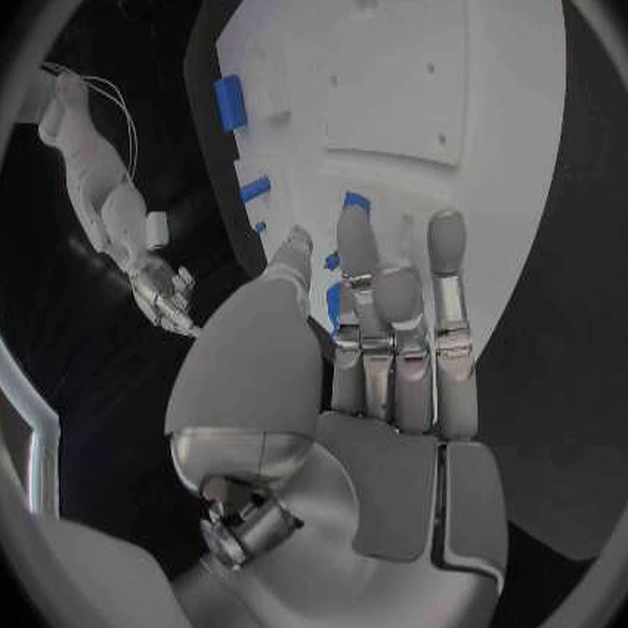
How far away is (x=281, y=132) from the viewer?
18.7 centimetres

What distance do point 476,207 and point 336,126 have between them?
111 millimetres

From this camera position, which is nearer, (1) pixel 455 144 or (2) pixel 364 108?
(1) pixel 455 144

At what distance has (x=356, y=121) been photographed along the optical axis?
0.372 ft

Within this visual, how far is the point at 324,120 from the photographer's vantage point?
0.13 metres

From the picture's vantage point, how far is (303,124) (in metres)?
0.16

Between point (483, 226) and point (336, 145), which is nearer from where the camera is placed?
point (483, 226)

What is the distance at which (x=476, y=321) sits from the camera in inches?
4.77

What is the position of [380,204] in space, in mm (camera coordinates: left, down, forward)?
(-49, -65, 136)

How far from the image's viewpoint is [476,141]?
69mm

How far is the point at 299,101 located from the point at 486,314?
0.696 ft

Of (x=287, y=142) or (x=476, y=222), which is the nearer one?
(x=476, y=222)

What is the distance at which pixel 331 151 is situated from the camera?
0.15 m

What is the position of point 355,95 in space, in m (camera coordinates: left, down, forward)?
(-0.025, -0.117, 0.102)

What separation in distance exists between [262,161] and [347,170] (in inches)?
5.50

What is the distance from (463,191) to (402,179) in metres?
0.04

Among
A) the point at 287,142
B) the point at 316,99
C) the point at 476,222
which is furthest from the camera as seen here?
the point at 287,142

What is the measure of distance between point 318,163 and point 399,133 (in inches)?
3.60

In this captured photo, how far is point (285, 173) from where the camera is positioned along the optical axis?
0.704ft

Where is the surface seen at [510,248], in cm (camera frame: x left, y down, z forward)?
(-11.5, -2.9, 8.0)

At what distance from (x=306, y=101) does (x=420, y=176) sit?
114 mm

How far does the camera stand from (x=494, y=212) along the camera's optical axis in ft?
0.26

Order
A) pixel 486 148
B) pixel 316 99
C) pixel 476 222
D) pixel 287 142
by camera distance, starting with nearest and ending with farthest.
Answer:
pixel 486 148, pixel 476 222, pixel 316 99, pixel 287 142
